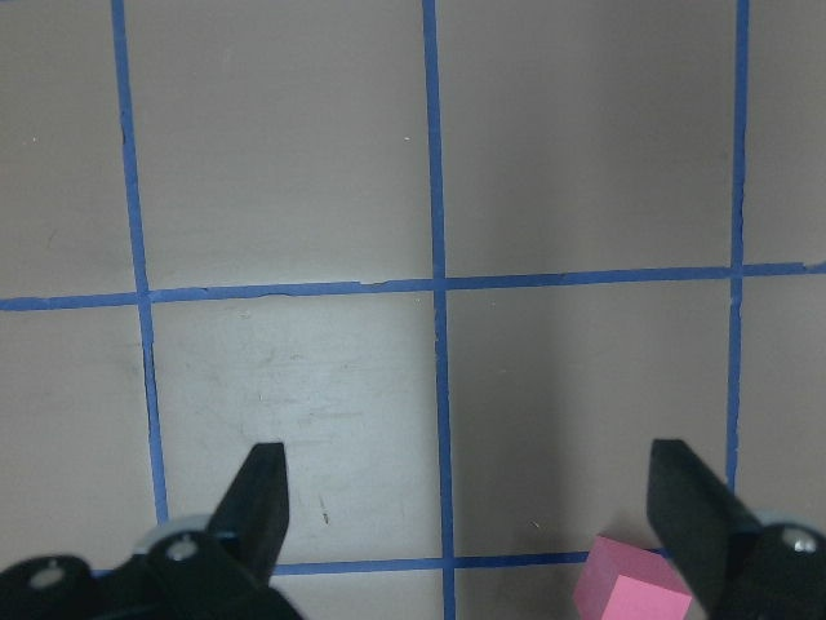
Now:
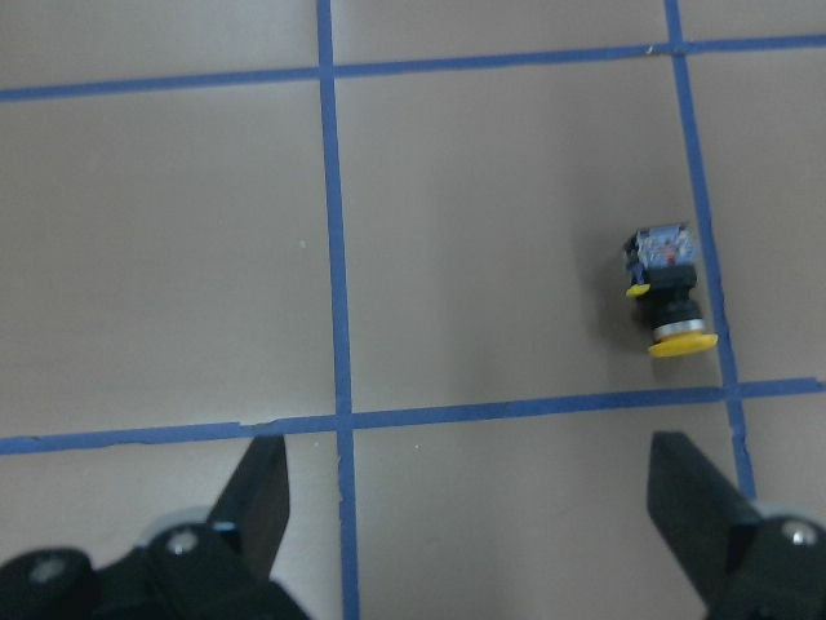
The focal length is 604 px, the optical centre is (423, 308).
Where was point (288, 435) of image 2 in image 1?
[396, 293]
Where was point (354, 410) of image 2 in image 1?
[447, 275]
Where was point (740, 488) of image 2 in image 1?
[730, 342]
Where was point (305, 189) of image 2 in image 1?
[409, 90]
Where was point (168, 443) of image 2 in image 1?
[306, 295]
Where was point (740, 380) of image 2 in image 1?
[744, 262]
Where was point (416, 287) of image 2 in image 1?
[498, 179]
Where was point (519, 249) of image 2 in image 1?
[584, 150]
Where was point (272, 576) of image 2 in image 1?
[387, 390]
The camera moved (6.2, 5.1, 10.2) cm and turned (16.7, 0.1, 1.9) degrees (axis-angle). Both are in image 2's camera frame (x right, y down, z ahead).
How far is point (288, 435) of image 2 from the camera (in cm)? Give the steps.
Match in image 1: (396, 293)
Lens distortion: small
With the camera's turn undone = (396, 293) rotated by (-16.7, -0.1, -1.9) degrees = (396, 474)
Disparity in x = 396 - 288 = 108 px
Pixels from centre = 396 - 423 = -27 px
Depth = (focal length * move right - pixels from centre * move ahead) / disparity = (604 * 6.2 - (-27) * 10.2) / 108 = (3744.8 - (-275.4)) / 108 = 4020.2 / 108 = 37.2 cm
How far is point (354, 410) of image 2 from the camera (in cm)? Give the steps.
Match in image 1: (447, 275)
Lens distortion: small
With the camera's turn undone = (447, 275) rotated by (-16.7, -0.1, -1.9) degrees = (448, 453)
Disparity in x = 448 - 354 = 94 px
Pixels from centre = 448 - 423 = 25 px
Depth = (focal length * move right - pixels from centre * move ahead) / disparity = (604 * 6.2 - 25 * 10.2) / 94 = (3744.8 - 255) / 94 = 3489.8 / 94 = 37.1 cm
